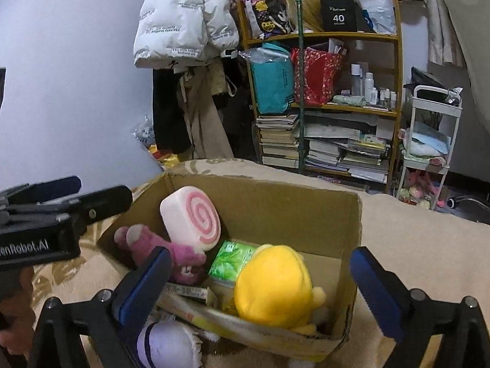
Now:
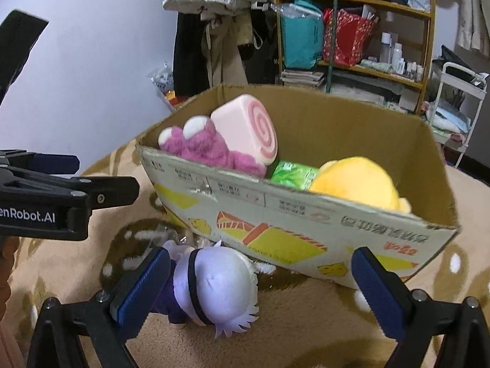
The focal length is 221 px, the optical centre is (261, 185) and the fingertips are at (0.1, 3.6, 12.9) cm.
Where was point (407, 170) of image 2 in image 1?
[346, 242]
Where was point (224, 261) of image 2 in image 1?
[170, 336]
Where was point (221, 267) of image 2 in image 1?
[168, 340]
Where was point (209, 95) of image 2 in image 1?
[158, 184]
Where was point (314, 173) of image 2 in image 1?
[252, 254]
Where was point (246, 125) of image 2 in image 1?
[185, 218]
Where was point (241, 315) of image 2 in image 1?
out of view
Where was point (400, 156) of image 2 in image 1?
[337, 230]
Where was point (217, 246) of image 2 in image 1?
[170, 320]
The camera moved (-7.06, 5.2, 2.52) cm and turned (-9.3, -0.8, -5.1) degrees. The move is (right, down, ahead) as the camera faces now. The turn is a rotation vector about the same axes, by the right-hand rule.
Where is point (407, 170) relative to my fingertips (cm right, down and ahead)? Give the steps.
In image 1: (346, 242)
Lens distortion: too large to triangulate
Depth ≈ 21.0 cm
Right of the camera ≈ 16.6 cm
Down from the camera ≈ -1.7 cm
Offset = (right, down, depth) - fingertips = (16.6, -1.7, 21.0) - (0.1, 3.6, 12.9) = (16.5, -5.3, 8.1) cm
Between the fingers? no
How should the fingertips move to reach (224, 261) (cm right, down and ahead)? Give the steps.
In image 1: (170, 336)
Lens distortion: too large to triangulate
Depth ≈ 16.6 cm
Right of the camera ≈ -2.9 cm
Down from the camera ≈ 6.0 cm
Offset = (right, down, depth) - fingertips = (-2.9, 6.0, 16.6) - (0.1, 3.6, 12.9) = (-3.0, 2.4, 3.7) cm
Between the fingers? no
